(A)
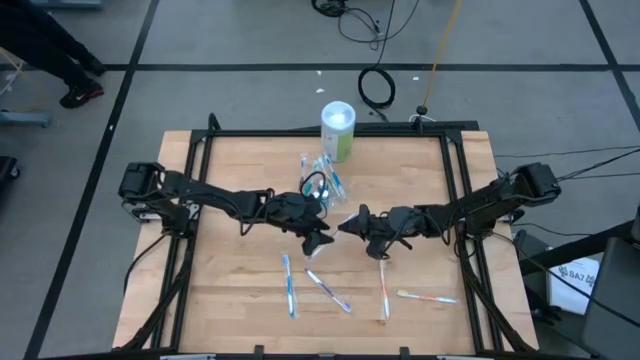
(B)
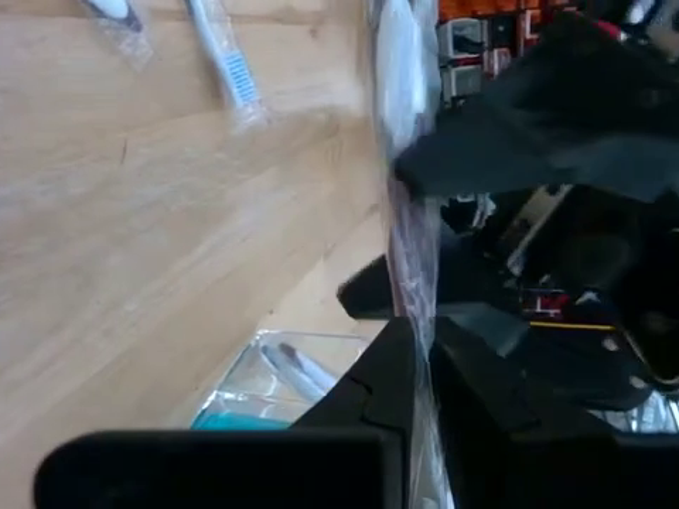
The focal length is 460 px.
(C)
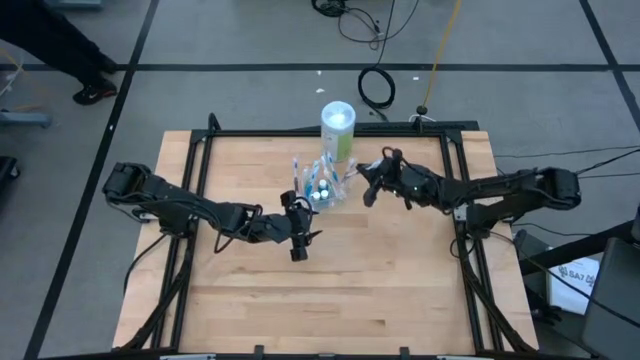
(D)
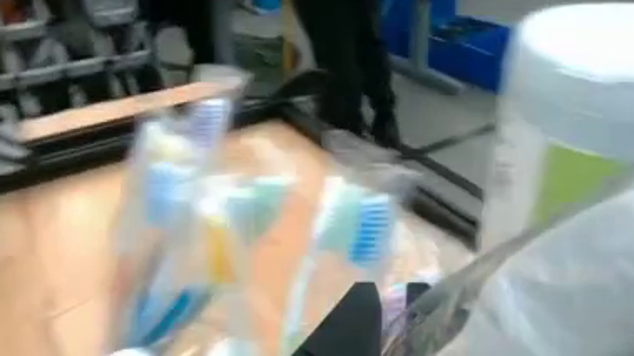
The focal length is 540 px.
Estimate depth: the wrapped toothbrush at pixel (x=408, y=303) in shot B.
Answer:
I'd say 10.3 centimetres.
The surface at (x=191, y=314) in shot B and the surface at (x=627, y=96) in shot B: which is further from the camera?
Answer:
The surface at (x=191, y=314) in shot B is further away.
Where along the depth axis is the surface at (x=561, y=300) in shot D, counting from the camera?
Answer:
It's roughly 5.7 centimetres from the lens.
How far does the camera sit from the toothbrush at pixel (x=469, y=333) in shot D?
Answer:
Around 6.5 centimetres.
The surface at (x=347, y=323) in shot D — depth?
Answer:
8.3 centimetres or so.
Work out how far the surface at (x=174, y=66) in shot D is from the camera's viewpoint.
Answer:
Depth: 240.2 centimetres.
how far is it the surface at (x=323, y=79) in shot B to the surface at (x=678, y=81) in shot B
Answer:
~32.5 centimetres
